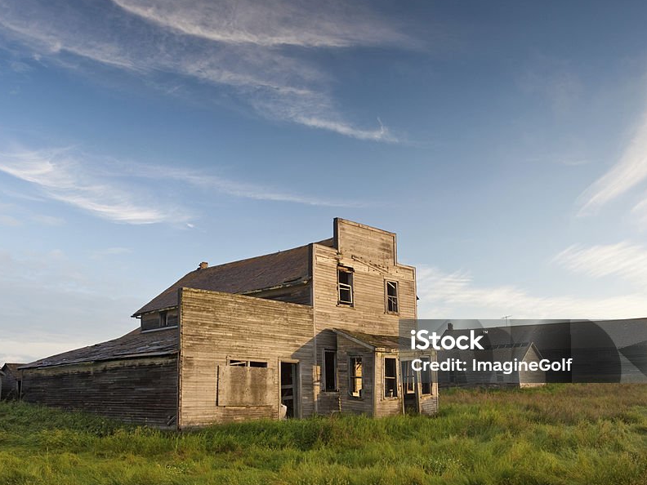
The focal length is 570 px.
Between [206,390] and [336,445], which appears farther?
[206,390]

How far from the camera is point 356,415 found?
865 inches

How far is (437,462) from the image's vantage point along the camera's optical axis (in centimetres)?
1260

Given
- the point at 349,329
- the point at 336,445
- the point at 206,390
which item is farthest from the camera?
the point at 349,329

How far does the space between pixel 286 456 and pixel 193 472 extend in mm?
2807

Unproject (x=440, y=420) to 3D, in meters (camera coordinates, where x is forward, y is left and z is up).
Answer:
(20.62, -4.23, -6.46)

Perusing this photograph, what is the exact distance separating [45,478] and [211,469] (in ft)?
11.4

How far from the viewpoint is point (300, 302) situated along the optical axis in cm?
2377

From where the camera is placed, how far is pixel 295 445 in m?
16.6

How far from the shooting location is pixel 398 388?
23.7m

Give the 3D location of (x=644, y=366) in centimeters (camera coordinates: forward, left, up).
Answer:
(4914, -2744, -1062)

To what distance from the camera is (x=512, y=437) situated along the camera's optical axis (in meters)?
16.4

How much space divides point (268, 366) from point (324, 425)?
430cm

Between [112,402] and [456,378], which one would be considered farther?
[456,378]

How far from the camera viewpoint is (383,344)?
2323 centimetres

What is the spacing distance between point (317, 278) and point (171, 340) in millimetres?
6332

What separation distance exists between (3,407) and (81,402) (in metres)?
3.30

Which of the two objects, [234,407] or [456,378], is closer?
[234,407]

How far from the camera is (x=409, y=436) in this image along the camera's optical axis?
1799 centimetres

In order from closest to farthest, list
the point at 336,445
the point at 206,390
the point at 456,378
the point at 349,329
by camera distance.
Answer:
1. the point at 336,445
2. the point at 206,390
3. the point at 349,329
4. the point at 456,378

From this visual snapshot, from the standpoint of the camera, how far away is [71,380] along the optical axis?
24.2 metres

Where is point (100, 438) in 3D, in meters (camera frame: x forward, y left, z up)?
(17.76, 6.99, -6.14)

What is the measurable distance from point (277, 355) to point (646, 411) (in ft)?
49.9
